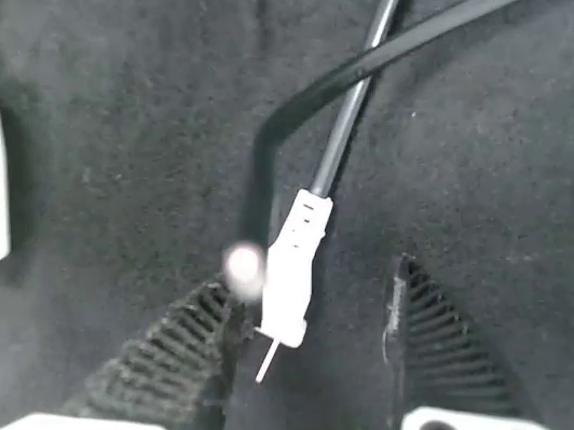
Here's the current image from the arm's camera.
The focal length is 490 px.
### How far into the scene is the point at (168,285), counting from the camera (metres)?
0.142 m, roughly.

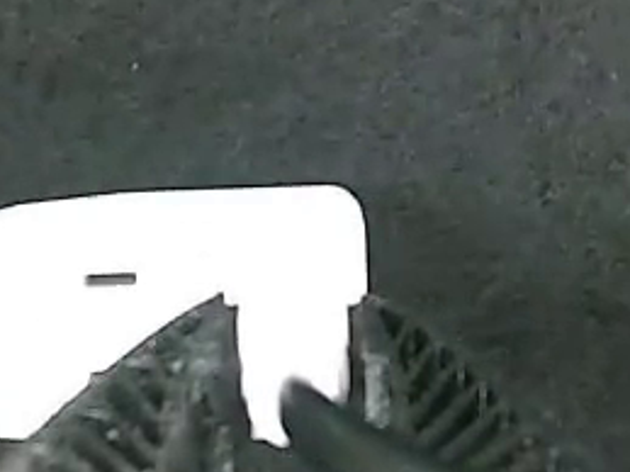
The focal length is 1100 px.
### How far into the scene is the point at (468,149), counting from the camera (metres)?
0.152 m, roughly.

